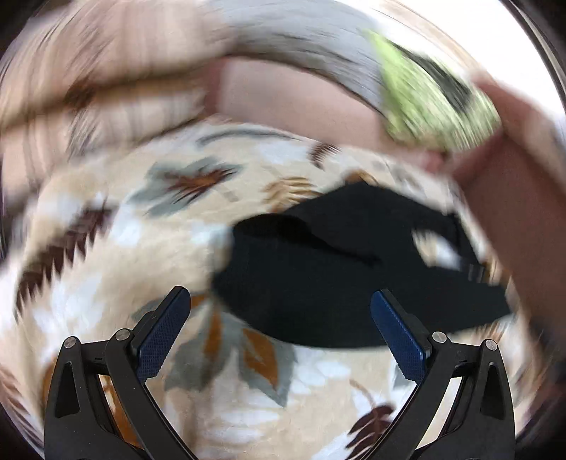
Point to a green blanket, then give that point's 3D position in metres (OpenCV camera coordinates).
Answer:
[435, 105], at (0.405, -0.328, 0.390)

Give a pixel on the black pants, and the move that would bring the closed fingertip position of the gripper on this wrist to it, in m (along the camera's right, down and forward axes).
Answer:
(339, 279), offset (0.063, 0.016, 0.091)

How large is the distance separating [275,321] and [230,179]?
21.1 cm

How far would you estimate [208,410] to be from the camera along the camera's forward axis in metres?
0.119

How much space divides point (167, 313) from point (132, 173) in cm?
28.3

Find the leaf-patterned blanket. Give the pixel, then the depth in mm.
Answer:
(117, 255), 183 mm

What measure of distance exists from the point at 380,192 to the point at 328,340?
0.878 feet

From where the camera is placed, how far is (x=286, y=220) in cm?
20.9

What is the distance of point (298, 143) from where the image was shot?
1.518 feet

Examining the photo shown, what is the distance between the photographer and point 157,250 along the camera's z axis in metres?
0.202

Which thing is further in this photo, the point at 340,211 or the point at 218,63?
the point at 218,63

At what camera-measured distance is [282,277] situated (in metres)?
0.209

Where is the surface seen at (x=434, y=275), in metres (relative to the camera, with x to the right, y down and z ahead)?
(0.227, 0.064, 0.257)

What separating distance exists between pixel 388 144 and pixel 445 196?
232 mm

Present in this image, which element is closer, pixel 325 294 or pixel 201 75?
pixel 325 294

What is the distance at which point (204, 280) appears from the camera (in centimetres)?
19.4

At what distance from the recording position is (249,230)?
19.9cm

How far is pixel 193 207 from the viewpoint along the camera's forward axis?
25.1 cm

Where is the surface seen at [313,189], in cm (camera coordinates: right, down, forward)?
(5.3, -6.7, 34.5)

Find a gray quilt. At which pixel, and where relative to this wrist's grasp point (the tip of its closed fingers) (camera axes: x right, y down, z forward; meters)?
[301, 46], offset (0.052, -0.487, 0.258)

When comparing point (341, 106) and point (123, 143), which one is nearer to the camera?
point (123, 143)
